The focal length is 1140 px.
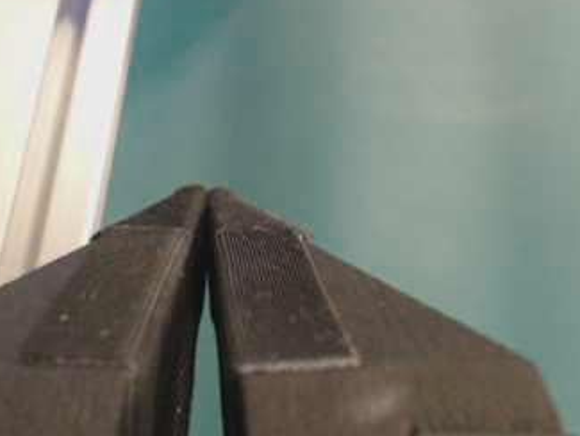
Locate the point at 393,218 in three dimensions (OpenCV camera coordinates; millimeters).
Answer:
(29, 0, 324)

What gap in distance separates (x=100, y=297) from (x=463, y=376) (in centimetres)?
3.9

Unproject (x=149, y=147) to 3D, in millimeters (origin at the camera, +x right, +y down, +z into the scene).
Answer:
(-40, -20, 322)

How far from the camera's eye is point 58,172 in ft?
0.950

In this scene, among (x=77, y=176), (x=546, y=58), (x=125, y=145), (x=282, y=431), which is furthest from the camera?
(x=546, y=58)

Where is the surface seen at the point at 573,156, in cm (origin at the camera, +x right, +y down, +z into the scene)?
(8.6, -1.9, 34.7)

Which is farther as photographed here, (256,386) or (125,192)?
(125,192)

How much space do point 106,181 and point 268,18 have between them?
0.290 feet

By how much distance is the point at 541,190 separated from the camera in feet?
1.108

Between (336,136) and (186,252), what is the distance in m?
0.205

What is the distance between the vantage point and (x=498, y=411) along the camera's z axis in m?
0.092

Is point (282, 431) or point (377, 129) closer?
point (282, 431)

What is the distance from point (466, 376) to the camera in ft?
0.310

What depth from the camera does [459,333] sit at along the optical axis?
10.3 cm

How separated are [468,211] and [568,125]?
0.050 metres

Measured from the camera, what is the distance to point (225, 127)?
0.330 m

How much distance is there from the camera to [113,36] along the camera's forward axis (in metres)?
0.311

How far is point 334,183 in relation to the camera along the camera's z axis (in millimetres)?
327

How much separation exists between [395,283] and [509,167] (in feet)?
0.185

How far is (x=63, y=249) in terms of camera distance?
27.2 centimetres

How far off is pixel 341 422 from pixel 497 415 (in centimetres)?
1.2

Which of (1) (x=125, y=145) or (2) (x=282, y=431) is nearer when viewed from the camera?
(2) (x=282, y=431)

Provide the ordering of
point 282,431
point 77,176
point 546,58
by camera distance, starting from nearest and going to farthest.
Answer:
1. point 282,431
2. point 77,176
3. point 546,58
